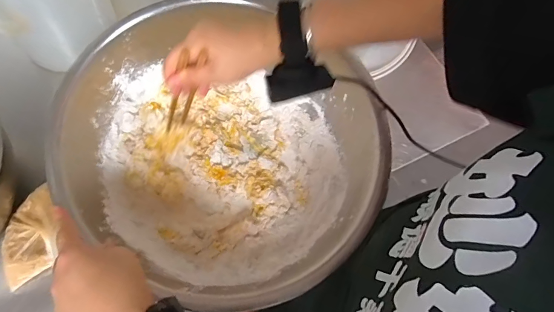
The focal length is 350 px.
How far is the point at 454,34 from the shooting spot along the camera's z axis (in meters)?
0.29

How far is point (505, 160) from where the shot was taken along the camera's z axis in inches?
9.38

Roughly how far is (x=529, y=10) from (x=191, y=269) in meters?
0.41

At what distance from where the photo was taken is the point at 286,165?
22.29 inches

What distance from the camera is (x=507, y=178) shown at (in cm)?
22.7

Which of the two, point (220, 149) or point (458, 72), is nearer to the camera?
point (458, 72)

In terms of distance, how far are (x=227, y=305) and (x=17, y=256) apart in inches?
10.97

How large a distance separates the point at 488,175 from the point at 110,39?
43.3cm

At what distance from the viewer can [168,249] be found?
454 millimetres

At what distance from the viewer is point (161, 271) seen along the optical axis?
420mm

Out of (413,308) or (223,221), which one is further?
(223,221)

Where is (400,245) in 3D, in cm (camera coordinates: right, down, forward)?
(9.4, 6.9, 30.4)

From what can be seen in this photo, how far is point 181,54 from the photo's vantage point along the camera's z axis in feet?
1.11

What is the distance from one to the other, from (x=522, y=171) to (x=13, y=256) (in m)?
0.52

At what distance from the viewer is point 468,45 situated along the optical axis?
29.5 centimetres

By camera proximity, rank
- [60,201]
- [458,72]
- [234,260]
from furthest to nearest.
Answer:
[234,260] > [60,201] > [458,72]

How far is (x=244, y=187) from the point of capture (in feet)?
1.72

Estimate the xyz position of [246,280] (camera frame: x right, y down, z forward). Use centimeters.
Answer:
(-4.0, 14.8, 43.8)

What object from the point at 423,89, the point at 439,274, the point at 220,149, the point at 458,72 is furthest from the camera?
the point at 423,89

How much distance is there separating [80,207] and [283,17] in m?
0.31

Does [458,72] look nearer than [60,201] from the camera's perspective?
Yes

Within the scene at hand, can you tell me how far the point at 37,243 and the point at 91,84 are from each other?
22.0cm

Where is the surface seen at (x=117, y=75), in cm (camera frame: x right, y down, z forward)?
(-23.5, -11.8, 48.1)
